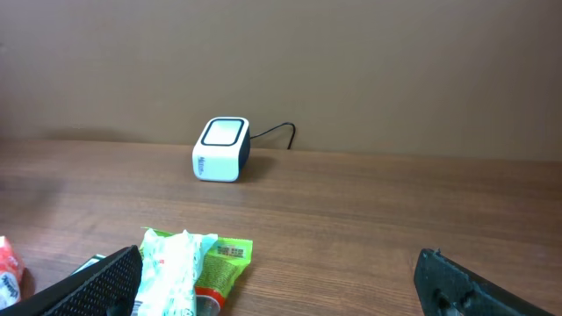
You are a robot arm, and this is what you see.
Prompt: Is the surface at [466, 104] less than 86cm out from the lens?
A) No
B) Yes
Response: B) Yes

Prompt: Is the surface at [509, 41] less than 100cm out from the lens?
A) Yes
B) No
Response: A) Yes

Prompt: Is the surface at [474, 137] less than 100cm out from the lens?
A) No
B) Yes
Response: B) Yes

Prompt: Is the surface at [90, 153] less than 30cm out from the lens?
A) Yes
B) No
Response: B) No

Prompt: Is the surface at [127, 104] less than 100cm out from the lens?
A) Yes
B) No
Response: A) Yes

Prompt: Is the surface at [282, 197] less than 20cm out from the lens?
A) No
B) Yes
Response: A) No

